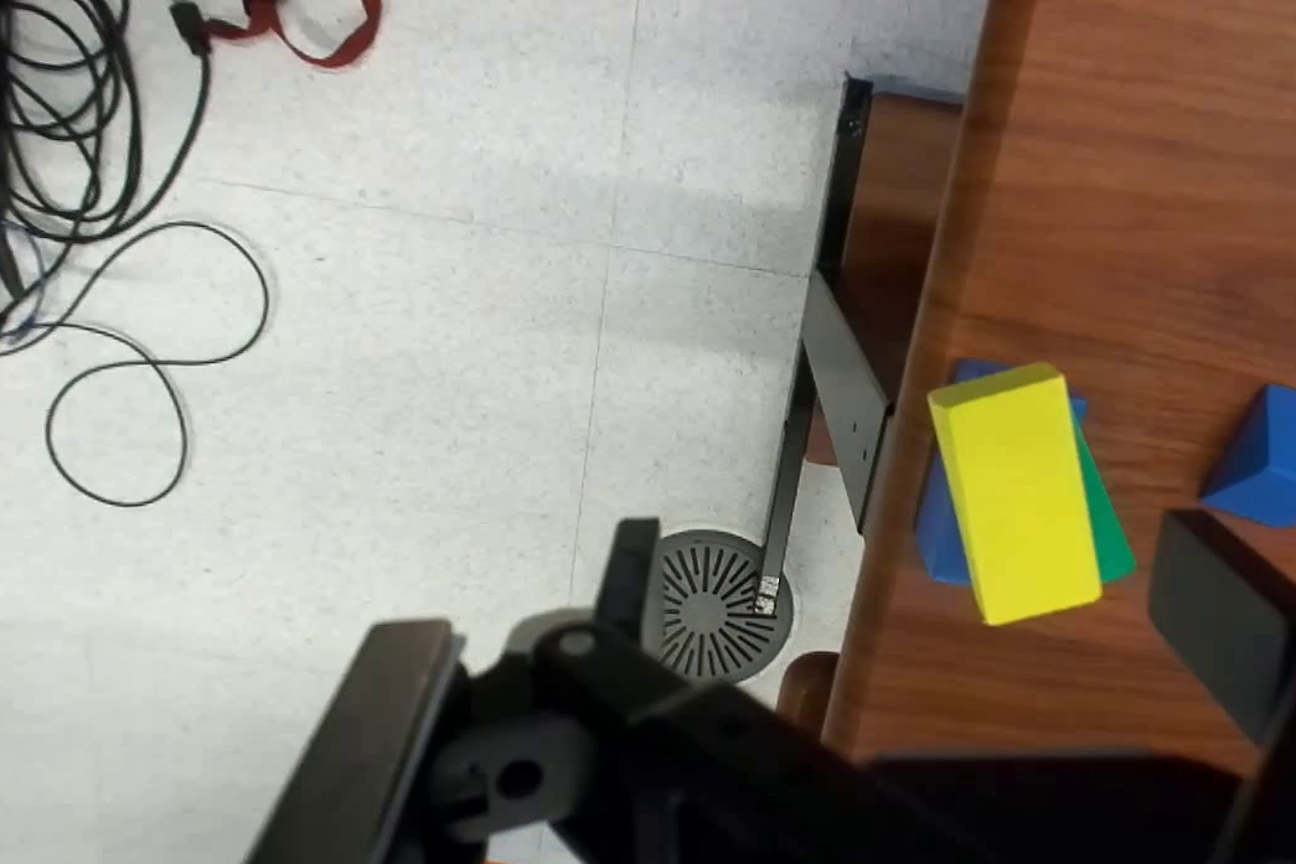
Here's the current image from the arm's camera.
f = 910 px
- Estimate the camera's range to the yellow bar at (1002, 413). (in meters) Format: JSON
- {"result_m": 0.208}
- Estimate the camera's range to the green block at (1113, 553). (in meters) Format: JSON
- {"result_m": 0.231}
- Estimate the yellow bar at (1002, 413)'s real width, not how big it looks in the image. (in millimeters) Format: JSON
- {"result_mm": 30}
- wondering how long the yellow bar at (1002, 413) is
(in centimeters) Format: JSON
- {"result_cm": 5.9}
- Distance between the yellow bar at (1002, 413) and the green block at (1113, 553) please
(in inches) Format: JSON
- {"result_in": 2.1}
